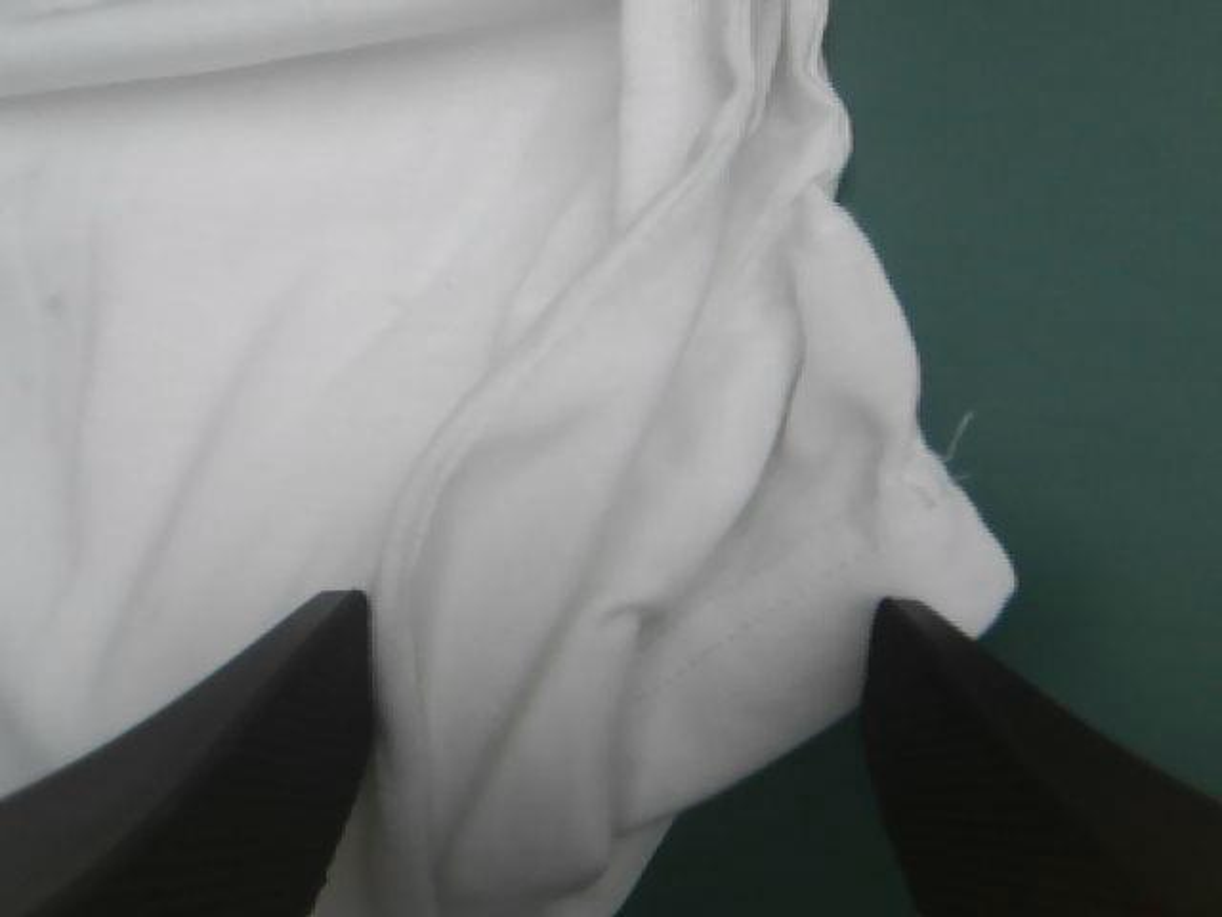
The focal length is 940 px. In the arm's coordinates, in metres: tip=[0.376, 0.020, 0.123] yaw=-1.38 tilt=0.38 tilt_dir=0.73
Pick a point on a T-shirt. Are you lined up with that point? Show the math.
T-shirt: at (482, 314)
Spot straight below the gripper: (658, 600)
Error right in the image ≈ -0.030 m
Error up in the image ≈ 0.046 m
Image right, in the arm's axes = (cos(yaw), sin(yaw)) = (cos(-1.38), sin(-1.38)) = (0.190, -0.982)
Image up, in the arm's axes = (-sin(yaw), cos(yaw)) = (0.982, 0.190)
Move = error right × image right + error up × image up = -0.030 × (0.190, -0.982) + 0.046 × (0.982, 0.190) = (0.039, 0.038) m
Goal = tip + move = (0.376, 0.020) + (0.039, 0.038) = (0.415, 0.058) m
Length of the move = √(0.039² + 0.038²) = 0.054 m
Lined up (within 0.02 m)? 0.054 ≥ 0.02, so no
